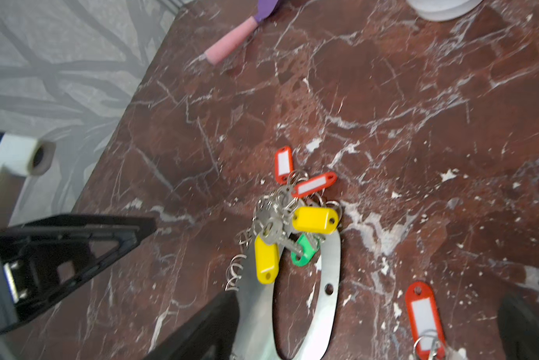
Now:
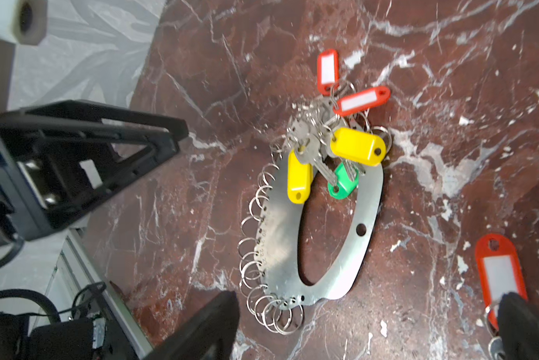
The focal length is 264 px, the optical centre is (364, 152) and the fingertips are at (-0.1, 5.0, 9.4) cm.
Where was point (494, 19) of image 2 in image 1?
[412, 122]
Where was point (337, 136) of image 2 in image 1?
[298, 214]
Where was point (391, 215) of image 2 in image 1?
[343, 273]
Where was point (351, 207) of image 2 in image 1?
[311, 269]
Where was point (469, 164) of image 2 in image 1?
[399, 228]
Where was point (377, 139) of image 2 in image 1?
[330, 211]
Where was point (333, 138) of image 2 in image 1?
[294, 217]
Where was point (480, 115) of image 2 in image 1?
[406, 190]
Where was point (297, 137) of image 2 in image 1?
[261, 223]
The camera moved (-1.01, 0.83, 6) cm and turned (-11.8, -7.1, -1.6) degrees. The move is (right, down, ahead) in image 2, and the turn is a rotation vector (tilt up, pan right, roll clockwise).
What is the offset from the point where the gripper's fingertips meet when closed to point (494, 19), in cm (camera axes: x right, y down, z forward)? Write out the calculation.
Match in image 1: (412, 122)
Lens distortion: small, but non-square pixels can throw off triangulation
Depth by eye ~ 18.6 cm
Right of the camera ~ 9.2 cm
Down from the camera ~ -8.8 cm
Offset = (right, down, depth) - fingertips = (9.2, -8.8, 18.6) - (-0.1, 5.0, 9.4) = (9.3, -13.8, 9.2) cm
Would the fingertips close on that exact spot? no
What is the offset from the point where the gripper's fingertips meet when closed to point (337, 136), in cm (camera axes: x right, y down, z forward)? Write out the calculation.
Match in image 1: (298, 214)
Lens distortion: small, but non-square pixels can throw off triangulation
Depth by eye ~ 21.5 cm
Right of the camera = (x - centre x) * depth / focal length = (337 - 364) * 21.5 / 264 = -2.2 cm
Down from the camera = (y - centre y) * depth / focal length = (136 - 152) * 21.5 / 264 = -1.3 cm
Offset = (right, down, depth) - fingertips = (-2.2, -1.3, 21.5) - (-0.1, 5.0, 9.4) = (-2.1, -6.3, 12.1) cm
Would the fingertips close on that exact spot? no
